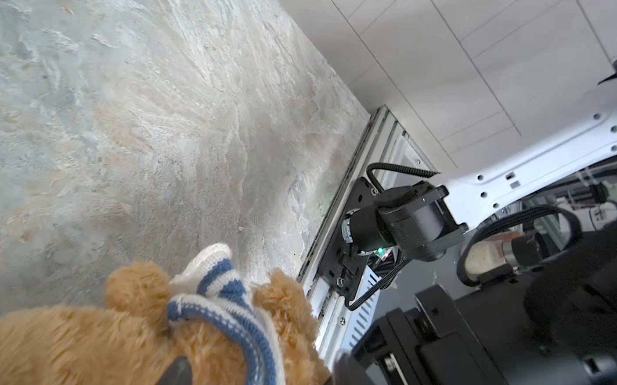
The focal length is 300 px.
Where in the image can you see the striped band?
(247, 354)

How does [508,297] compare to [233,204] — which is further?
[233,204]

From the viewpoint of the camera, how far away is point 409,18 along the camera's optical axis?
1.902ft

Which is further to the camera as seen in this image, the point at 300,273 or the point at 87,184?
the point at 300,273

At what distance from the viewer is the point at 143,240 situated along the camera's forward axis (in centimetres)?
28.4

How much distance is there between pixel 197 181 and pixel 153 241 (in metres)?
0.085

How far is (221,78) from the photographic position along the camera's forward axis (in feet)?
1.363

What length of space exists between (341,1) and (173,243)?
20.86 inches

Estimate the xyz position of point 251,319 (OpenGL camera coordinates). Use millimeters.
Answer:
(-29, -59, -141)

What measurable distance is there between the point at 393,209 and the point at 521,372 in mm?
243

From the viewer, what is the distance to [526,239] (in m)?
0.626

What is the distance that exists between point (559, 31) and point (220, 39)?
1.752 feet

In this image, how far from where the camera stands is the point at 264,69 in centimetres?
48.0

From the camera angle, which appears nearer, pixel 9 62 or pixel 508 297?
pixel 508 297

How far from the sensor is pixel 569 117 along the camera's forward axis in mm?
359

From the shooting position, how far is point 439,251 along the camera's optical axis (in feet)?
1.206

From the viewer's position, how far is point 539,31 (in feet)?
1.793

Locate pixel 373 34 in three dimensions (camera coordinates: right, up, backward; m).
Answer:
(0.120, 0.289, -0.613)
